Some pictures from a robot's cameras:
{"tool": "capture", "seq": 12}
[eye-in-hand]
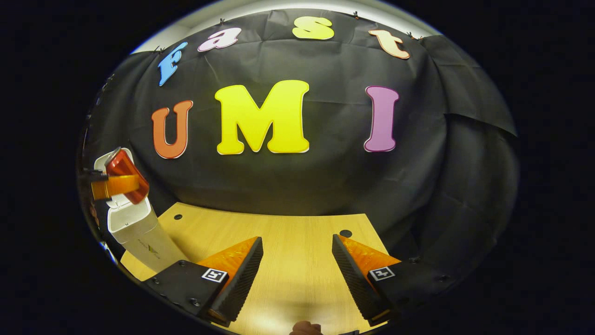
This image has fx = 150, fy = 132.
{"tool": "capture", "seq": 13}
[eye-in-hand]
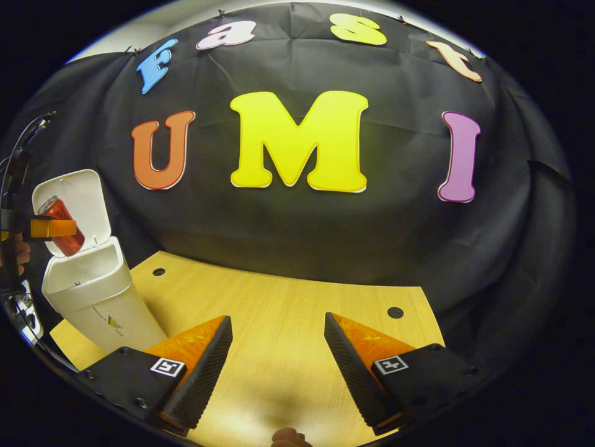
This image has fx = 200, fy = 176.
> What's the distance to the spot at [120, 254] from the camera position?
Approximately 0.251 meters.
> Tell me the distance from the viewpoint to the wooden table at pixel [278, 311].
Its depth is about 0.517 meters.
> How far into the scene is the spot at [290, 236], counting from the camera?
Somewhere near 0.588 meters.
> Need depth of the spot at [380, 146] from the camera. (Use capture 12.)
Estimated at 0.521 meters.
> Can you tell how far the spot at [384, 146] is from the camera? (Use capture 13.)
Looks like 0.437 meters.
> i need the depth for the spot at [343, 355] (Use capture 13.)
That's 0.094 meters.
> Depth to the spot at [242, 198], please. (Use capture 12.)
About 0.646 meters.
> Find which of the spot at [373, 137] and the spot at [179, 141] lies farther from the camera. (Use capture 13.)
Probably the spot at [179, 141].
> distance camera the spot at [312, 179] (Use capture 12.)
The camera is 0.597 meters from the spot at [312, 179].
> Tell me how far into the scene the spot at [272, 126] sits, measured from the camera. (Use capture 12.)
The spot at [272, 126] sits about 0.508 meters away.
